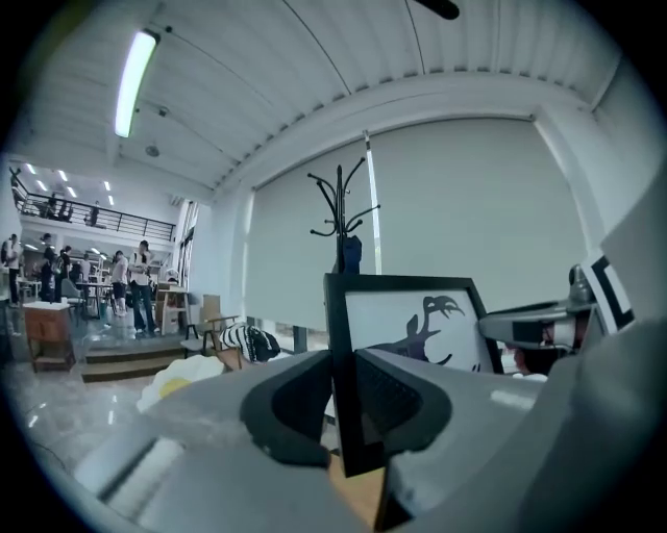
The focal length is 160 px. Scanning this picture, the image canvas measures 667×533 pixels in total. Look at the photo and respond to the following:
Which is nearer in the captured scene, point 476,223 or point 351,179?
point 476,223

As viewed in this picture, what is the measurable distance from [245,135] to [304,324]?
2.26m

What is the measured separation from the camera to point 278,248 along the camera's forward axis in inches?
64.87

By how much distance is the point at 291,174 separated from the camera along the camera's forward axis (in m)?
1.69

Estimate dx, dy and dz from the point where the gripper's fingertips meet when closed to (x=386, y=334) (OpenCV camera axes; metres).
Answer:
(0.032, 0.000, 0.009)

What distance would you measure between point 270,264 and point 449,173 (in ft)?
6.19

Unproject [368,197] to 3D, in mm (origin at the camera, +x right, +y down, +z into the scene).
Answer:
(263, -587, 1212)

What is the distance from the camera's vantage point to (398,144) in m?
1.11

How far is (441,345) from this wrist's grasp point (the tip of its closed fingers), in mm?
94

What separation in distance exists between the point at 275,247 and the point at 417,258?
1.41m

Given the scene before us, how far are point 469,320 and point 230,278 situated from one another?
2.21m

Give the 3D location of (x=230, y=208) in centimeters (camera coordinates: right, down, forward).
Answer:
(-154.5, -88.2, 197.7)

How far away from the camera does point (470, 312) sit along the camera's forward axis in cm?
14.1

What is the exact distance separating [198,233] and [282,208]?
2.56m

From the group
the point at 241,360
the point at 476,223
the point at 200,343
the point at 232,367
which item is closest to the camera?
the point at 476,223

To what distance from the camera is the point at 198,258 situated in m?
2.54

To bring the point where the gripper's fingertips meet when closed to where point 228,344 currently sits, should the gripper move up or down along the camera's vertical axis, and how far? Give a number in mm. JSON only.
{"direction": "down", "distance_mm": 508}

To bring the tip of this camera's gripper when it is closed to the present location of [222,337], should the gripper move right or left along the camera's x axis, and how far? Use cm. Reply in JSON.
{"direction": "left", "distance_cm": 89.6}

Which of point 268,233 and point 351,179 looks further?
point 268,233

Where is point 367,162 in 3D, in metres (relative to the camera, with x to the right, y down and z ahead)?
(0.277, -0.947, 1.238)

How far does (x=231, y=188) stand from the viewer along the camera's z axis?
2074 mm

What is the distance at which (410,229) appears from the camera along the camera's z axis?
3.443 ft

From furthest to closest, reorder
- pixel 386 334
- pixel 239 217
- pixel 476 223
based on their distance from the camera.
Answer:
1. pixel 239 217
2. pixel 476 223
3. pixel 386 334

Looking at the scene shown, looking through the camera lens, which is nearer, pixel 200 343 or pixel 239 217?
pixel 200 343

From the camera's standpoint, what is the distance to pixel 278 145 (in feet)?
4.76

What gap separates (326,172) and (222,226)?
1.78 meters

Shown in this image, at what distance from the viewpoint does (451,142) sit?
0.90 meters
